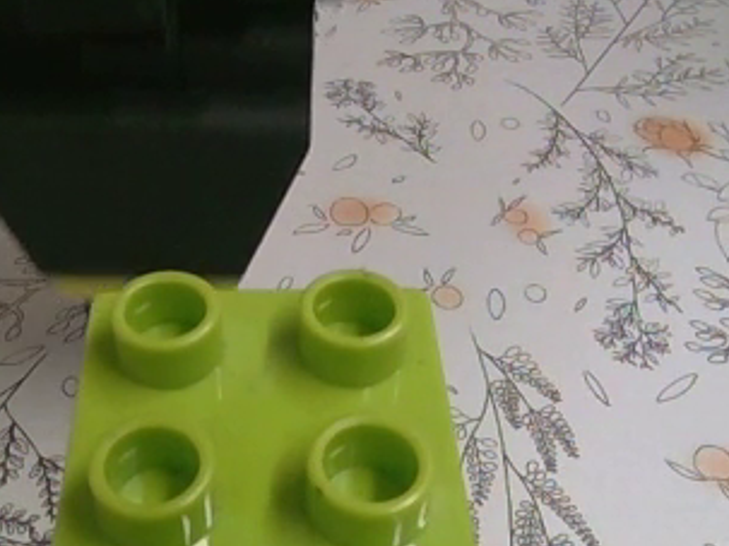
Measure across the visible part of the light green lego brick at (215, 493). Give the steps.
Physical span ≈ 3.1 cm
Edge pixels: (63, 493), (463, 493)
Apparent span = 463 − 63 = 400 px
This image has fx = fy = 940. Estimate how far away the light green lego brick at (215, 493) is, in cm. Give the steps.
Depth = focal length × physical span ÷ apparent span = 940 × 3.1 ÷ 400 = 7.3 cm
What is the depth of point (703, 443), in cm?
20.4
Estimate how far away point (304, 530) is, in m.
0.070
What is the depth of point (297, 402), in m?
0.078
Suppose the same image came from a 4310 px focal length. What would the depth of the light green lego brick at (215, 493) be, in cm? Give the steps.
Depth = focal length × physical span ÷ apparent span = 4310 × 3.1 ÷ 400 = 33.4 cm
